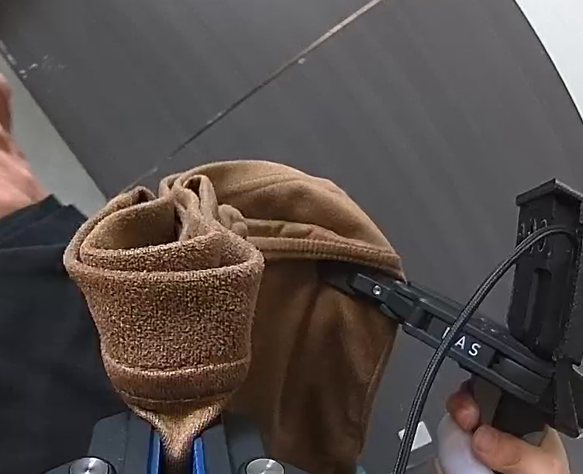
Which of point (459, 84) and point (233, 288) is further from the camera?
point (459, 84)

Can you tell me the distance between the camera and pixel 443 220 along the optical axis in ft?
3.55

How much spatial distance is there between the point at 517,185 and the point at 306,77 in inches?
21.62

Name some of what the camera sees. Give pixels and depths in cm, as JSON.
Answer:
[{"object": "small brown knit garment", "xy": [176, 311], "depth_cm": 9.4}]

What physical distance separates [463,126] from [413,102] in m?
0.13

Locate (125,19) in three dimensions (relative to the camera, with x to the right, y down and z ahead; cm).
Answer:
(-37.6, -53.4, 102.3)

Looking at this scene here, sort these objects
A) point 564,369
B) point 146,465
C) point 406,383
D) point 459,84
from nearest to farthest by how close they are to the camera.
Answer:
1. point 146,465
2. point 564,369
3. point 459,84
4. point 406,383

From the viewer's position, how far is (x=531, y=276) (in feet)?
0.70

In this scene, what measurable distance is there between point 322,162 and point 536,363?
0.91 meters

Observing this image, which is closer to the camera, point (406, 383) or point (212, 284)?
point (212, 284)

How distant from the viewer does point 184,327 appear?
0.10 meters

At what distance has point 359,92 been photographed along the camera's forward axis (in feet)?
3.36

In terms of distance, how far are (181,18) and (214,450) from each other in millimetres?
1103

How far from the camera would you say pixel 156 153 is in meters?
1.11

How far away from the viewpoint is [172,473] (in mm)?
92

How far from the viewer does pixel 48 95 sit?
109.6 centimetres

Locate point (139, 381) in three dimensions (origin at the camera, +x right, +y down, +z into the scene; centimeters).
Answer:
(-3.1, 3.0, 9.3)

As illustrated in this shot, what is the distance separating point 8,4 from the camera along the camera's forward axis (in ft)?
3.36
